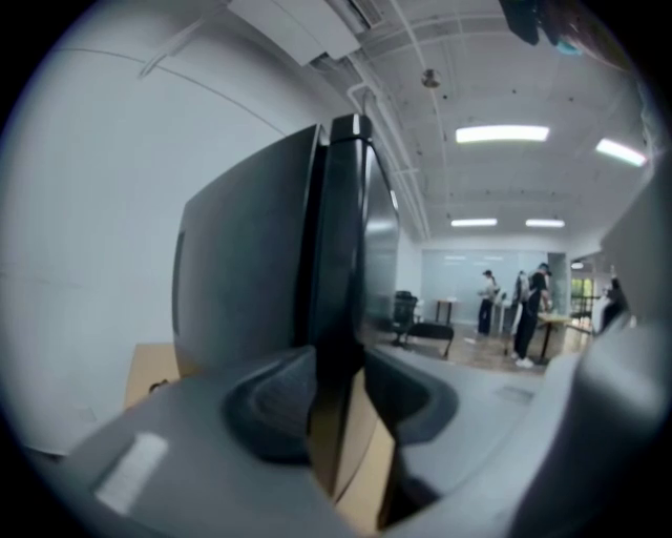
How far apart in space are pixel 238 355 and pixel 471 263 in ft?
19.377

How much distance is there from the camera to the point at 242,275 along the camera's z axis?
0.121 meters

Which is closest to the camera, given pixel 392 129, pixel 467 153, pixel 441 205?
pixel 392 129

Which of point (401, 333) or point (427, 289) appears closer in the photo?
point (401, 333)

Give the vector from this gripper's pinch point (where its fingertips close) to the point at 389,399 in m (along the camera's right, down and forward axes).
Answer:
(0.019, 0.016, -0.042)

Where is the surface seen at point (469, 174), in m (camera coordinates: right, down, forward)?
(3.087, -2.204, 2.714)

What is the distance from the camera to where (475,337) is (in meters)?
2.887

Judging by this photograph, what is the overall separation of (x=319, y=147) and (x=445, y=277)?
5.605 m

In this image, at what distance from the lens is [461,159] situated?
238.6cm

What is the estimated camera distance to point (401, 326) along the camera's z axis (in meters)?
2.349

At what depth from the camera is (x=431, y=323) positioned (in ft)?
4.216

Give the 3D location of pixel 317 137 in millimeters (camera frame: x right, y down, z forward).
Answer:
(-16, -109, 108)

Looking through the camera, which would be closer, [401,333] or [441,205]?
[401,333]

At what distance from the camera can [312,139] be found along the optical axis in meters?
0.109

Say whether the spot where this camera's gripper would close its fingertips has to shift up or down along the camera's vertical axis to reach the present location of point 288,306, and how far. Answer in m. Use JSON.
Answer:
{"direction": "up", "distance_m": 0.027}

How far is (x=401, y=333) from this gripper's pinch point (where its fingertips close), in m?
2.511

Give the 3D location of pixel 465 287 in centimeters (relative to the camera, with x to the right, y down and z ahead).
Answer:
(398.1, 55.9, 410.9)

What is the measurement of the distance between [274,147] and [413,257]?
522.1 cm

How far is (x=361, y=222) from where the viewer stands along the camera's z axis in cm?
10.0

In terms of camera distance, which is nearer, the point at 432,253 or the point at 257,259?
the point at 257,259

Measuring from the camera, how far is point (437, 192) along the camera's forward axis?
378.0 centimetres

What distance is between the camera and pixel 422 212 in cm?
328.5

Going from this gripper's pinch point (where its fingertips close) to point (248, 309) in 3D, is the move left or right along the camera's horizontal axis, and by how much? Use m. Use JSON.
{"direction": "left", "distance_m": 0.080}

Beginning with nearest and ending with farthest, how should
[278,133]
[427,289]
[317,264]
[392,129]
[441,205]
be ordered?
1. [317,264]
2. [278,133]
3. [392,129]
4. [441,205]
5. [427,289]

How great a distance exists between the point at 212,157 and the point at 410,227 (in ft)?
16.269

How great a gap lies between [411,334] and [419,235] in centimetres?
466.3

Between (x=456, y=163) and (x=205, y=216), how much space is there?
427.1 centimetres
